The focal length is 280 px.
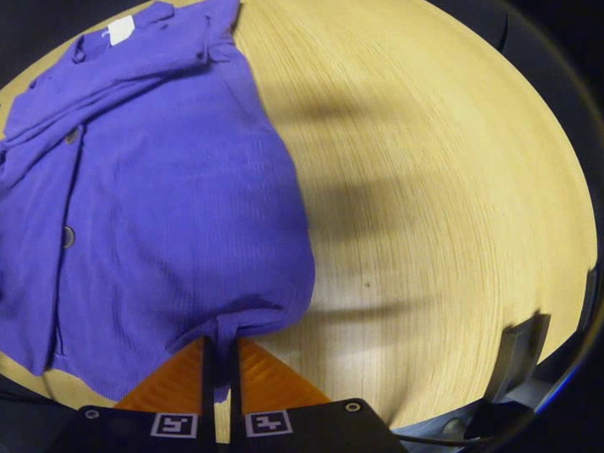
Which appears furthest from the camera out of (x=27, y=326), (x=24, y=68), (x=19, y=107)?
(x=24, y=68)

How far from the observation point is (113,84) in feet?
0.552

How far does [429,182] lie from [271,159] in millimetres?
116

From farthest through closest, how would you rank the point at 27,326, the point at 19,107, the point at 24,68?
the point at 24,68, the point at 19,107, the point at 27,326

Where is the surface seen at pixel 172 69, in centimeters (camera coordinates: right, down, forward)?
(-9.3, -15.1, 17.1)

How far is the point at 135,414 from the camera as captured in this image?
51 millimetres

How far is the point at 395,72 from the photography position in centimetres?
20.6

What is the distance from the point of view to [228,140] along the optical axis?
0.556 feet

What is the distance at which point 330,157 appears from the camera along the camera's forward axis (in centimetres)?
18.6

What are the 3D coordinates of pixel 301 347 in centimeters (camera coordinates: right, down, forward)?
(0.5, 8.6, 15.9)

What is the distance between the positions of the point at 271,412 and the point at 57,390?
274 millimetres

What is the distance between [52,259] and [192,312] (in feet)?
0.465

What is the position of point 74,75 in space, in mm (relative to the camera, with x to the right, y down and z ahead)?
(-246, -216, 191)

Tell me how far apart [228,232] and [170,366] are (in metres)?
0.090

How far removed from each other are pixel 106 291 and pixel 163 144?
12.9 cm

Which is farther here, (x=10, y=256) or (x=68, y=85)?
(x=68, y=85)

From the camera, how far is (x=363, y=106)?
196 millimetres

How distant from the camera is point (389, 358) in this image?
157mm

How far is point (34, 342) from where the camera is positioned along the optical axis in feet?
0.440

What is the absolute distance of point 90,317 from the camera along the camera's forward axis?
0.144 metres

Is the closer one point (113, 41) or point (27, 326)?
point (27, 326)

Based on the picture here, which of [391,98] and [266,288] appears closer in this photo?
[266,288]

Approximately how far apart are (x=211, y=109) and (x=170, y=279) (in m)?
0.142
